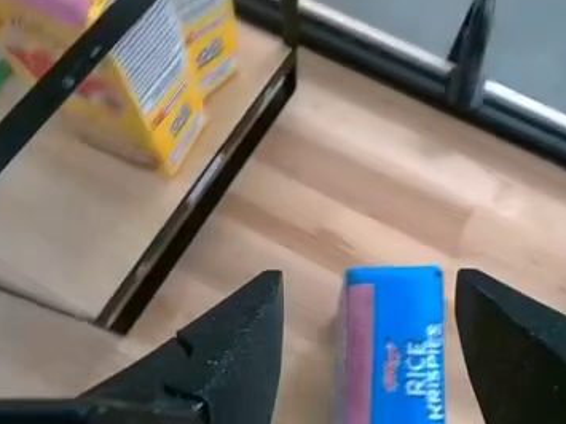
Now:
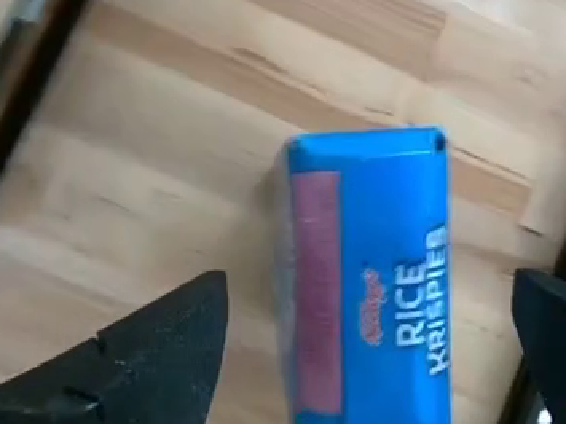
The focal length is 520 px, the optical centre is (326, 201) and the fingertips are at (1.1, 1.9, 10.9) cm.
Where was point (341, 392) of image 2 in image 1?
[370, 422]
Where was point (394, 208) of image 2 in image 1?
[407, 306]
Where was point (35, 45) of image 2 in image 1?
[186, 218]
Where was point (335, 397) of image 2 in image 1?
out of view
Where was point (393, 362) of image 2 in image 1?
[403, 405]
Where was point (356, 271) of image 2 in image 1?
[383, 343]
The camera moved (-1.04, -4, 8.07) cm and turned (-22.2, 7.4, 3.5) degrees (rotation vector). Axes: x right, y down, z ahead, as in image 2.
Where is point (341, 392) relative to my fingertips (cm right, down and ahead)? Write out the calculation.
In image 1: (370, 422)
Lens distortion: small
Without the rotation = (370, 422) rotated by (22.2, -7.4, -3.5) degrees = (308, 207)
Parallax in y = 207 - 392 = -185 px
Pixels from centre = 207 - 201 = 6 px
Depth = (focal length × move down - pixels from centre × move ahead) / parallax = (520 × (-4) - 6 × 8.07) / (-185) = (-2080 - 48.42) / (-185) = -2128.42 / (-185) = 11.5 cm
Right of the camera = (x - centre x) × depth / focal length = (341 - 326) × 11.5 / 520 = 0.3 cm
Down from the camera = (y - centre y) × depth / focal length = (392 - 201) × 11.5 / 520 = 4.2 cm
Offset = (right, down, depth) - fingertips = (0.3, 4.2, 11.5) - (1.1, 1.9, 10.9) = (-0.8, 2.3, 0.6) cm
Between the fingers? no
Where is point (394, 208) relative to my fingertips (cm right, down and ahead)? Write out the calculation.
In image 1: (407, 306)
Lens distortion: small
Without the rotation = (407, 306) rotated by (22.2, -7.4, -3.5) degrees = (338, 99)
Parallax in y = 99 - 208 = -109 px
Pixels from centre = 99 - 201 = -102 px
Depth = (focal length × move down - pixels from centre × move ahead) / parallax = (520 × (-4) - (-102) × 8.07) / (-109) = (-2080 - (-823.14)) / (-109) = -1256.86 / (-109) = 11.5 cm
Right of the camera = (x - centre x) × depth / focal length = (394 - 326) × 11.5 / 520 = 1.5 cm
Down from the camera = (y - centre y) × depth / focal length = (208 - 201) × 11.5 / 520 = 0.2 cm
Offset = (right, down, depth) - fingertips = (1.5, 0.2, 11.5) - (1.1, 1.9, 10.9) = (0.4, -1.7, 0.6) cm
Between the fingers? maybe
